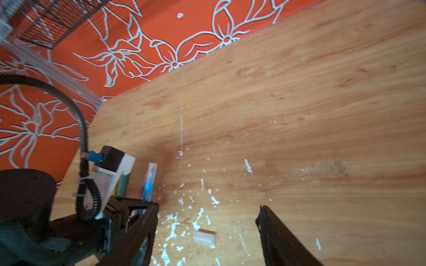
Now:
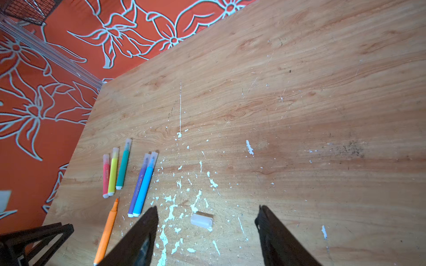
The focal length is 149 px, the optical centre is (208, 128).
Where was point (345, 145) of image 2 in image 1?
[332, 164]
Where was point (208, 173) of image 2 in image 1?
[209, 190]
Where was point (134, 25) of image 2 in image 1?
[139, 50]
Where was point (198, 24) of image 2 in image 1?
[198, 51]
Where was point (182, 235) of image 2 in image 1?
[184, 254]
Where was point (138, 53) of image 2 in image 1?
[140, 74]
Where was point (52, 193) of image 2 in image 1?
hidden
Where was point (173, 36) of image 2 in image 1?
[174, 61]
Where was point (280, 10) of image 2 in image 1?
[271, 45]
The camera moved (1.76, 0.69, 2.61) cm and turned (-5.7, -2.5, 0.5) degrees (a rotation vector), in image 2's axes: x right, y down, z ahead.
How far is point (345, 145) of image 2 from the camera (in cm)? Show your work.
Same point in image 1: (332, 164)
Lens distortion: small
Corrected for the turn = (332, 164) rotated by (5.7, 2.5, -0.5) degrees = (341, 149)
Disparity in x = 341 - 345 = -4 px, too small to triangulate
Estimated depth ≈ 20.5 cm
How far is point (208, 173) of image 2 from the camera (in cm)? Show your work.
Same point in image 1: (209, 190)
Lens distortion: small
Corrected for the turn = (209, 190) rotated by (5.7, 2.5, -0.5) degrees = (216, 173)
Disparity in x = 216 - 208 = 8 px, too small to triangulate
Estimated depth ≈ 29.0 cm
